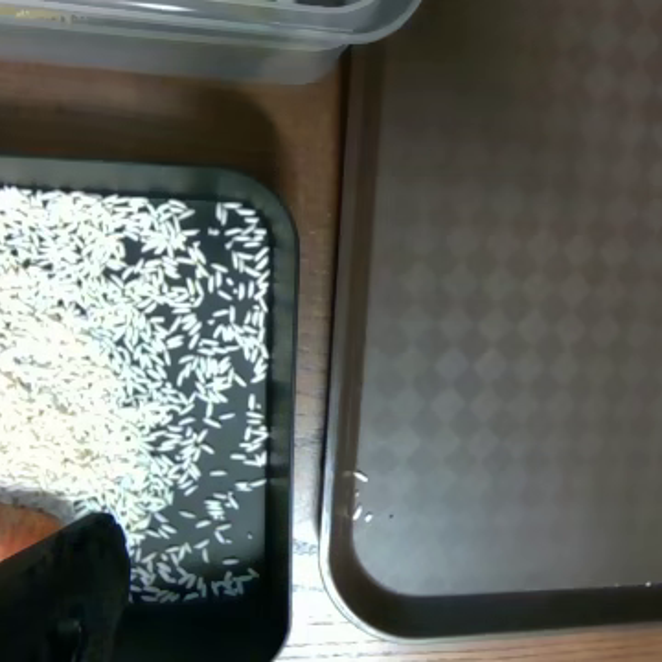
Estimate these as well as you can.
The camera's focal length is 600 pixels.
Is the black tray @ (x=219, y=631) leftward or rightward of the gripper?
left
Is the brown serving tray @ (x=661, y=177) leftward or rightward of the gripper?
right
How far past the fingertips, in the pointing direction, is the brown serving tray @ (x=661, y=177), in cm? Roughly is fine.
20 cm
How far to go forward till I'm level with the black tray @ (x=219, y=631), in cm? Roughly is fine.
10 cm
